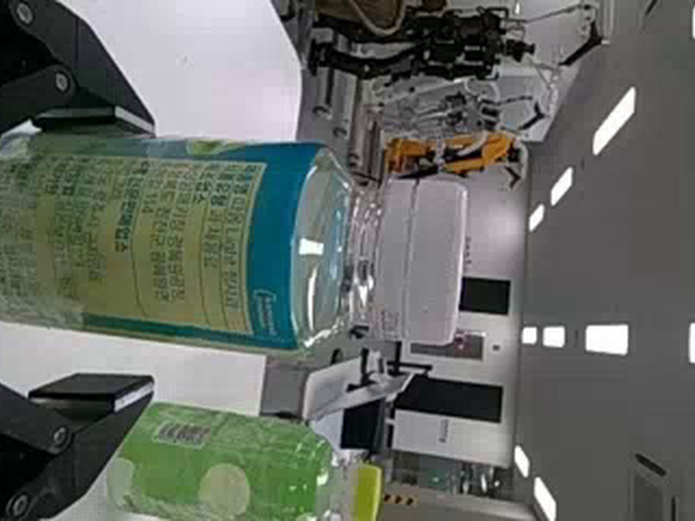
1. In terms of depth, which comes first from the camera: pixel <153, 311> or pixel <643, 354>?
pixel <153, 311>
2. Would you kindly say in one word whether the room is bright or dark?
Bright
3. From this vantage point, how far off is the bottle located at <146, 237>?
around 10.4 centimetres
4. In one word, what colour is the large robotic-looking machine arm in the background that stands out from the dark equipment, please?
Orange
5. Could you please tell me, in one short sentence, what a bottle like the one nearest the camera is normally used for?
It is normally used for holding a drink.
